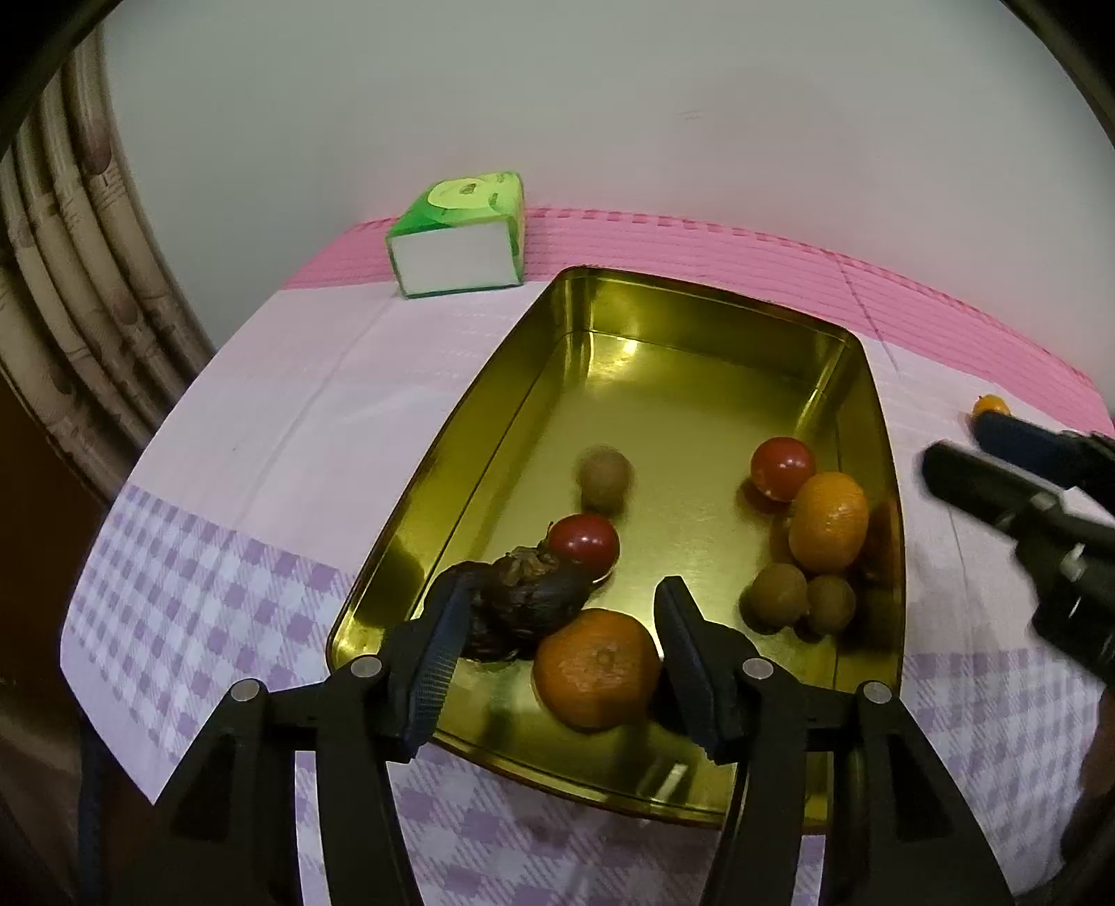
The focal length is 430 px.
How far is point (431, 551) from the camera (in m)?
0.166
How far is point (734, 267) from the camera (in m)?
0.319
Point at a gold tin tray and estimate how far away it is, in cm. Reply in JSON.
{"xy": [683, 375], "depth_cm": 23.6}
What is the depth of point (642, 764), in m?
0.125
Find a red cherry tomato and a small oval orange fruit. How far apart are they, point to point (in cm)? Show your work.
Red cherry tomato: pixel (582, 539), depth ≈ 15.3 cm
Small oval orange fruit: pixel (830, 504), depth ≈ 14.1 cm
Difference across the image ≈ 9.6 cm
Depth difference = 15.3 - 14.1 = 1.2 cm
Total distance = sqrt(difference across the image^2 + depth difference^2) = sqrt(9.6^2 + 1.2^2) = 9.7 cm
